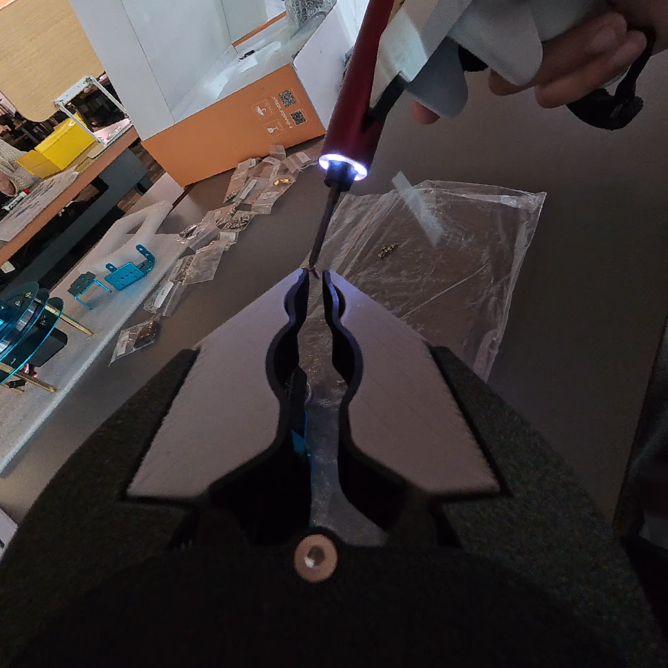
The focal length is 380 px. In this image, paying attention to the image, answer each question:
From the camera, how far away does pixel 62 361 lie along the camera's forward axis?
1.391 feet

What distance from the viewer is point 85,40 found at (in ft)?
3.558

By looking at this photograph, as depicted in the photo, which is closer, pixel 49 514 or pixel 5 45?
pixel 49 514

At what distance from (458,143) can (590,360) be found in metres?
0.226

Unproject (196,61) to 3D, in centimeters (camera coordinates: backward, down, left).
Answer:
(-60.7, -45.7, 23.2)

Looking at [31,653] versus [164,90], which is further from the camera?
[164,90]

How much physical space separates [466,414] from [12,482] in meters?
0.428

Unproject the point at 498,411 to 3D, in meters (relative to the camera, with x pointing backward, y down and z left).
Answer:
(-0.081, 0.016, -0.034)

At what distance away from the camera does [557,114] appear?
0.937 ft

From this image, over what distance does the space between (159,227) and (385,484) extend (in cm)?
57.8

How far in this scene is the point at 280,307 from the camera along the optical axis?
110 mm

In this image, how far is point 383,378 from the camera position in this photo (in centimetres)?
8.7

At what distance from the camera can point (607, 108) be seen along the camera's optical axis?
200mm

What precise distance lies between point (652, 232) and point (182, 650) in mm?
255

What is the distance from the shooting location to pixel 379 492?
0.073m

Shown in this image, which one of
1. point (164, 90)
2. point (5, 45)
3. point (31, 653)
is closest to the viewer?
point (31, 653)

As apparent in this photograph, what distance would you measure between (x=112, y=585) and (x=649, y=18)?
0.928 feet

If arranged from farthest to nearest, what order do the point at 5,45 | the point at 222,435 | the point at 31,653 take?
the point at 5,45
the point at 222,435
the point at 31,653

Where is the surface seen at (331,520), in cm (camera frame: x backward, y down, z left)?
(-19.4, 9.1, 0.2)

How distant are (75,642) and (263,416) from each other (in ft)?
0.134

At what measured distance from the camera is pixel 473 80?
372 millimetres

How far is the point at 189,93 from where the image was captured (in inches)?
23.59
